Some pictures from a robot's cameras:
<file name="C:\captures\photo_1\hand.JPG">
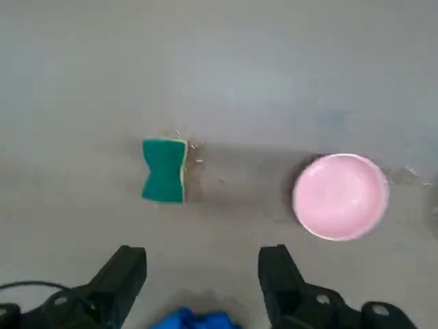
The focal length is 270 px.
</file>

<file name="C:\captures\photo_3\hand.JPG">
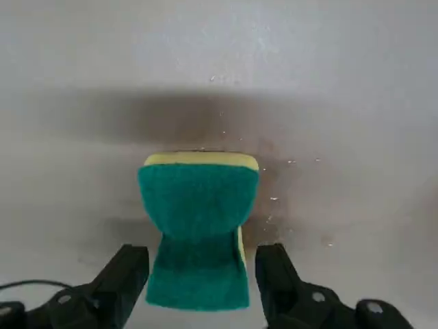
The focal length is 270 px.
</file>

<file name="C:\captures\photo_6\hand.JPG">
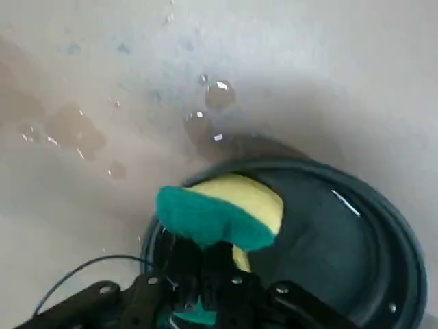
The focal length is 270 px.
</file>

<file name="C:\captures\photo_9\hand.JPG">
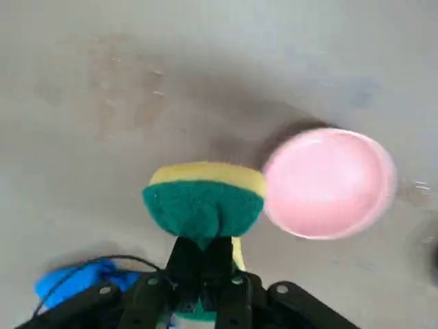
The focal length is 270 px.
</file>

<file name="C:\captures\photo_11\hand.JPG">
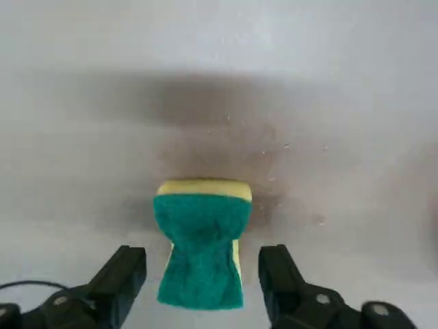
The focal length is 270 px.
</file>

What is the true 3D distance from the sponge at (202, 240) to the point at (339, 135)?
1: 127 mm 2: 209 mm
1
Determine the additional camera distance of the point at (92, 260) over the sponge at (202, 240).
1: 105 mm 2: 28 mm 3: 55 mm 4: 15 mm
3
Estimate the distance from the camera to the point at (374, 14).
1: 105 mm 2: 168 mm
2
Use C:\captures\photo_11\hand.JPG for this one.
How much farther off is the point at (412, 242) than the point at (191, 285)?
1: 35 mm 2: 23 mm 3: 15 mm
1
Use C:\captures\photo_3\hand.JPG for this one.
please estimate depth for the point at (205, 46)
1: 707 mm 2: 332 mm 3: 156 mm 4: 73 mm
3
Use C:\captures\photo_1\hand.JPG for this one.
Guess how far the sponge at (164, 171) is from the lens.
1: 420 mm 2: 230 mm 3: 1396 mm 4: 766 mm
1
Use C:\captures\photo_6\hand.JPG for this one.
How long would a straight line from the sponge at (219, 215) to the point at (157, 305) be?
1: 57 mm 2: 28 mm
1
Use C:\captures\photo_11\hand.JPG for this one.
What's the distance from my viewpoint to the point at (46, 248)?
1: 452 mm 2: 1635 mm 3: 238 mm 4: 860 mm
3
